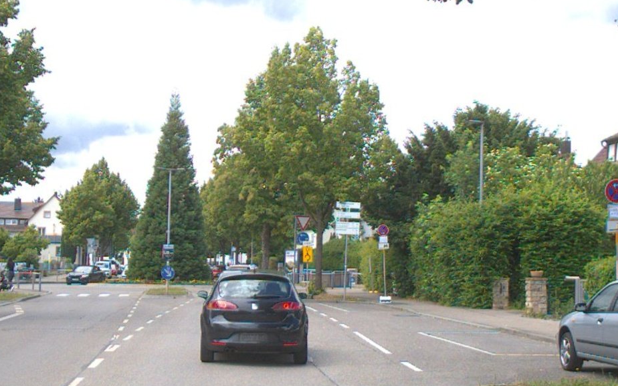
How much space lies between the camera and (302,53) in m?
48.2

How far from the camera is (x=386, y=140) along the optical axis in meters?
46.2

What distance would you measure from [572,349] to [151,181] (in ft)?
191

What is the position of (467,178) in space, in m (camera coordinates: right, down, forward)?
(5.76, -0.46, 39.91)

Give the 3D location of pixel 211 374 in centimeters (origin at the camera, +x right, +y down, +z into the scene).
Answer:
(-139, 246, 1527)

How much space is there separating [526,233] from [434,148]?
1134 centimetres

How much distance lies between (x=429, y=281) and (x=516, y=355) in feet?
72.7

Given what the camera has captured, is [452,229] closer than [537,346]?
No

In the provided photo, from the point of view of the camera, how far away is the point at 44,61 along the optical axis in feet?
102

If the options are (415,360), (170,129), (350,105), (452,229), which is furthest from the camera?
(170,129)

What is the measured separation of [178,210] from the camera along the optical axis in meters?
71.9

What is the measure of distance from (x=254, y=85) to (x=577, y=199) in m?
17.5

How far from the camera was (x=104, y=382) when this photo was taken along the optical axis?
14.0 metres

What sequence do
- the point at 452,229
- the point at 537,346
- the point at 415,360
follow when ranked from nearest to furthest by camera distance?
the point at 415,360 < the point at 537,346 < the point at 452,229

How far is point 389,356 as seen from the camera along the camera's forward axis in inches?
729

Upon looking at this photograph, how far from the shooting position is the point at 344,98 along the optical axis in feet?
152

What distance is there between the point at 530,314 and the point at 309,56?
65.1ft

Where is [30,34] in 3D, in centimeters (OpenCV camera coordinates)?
(-798, -433, 3078)

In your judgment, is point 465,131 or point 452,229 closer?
point 452,229

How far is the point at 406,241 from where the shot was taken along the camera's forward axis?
46435 mm

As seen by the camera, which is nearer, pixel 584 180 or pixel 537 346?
pixel 537 346

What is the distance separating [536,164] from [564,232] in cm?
924

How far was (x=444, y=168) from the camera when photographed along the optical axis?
4110 cm
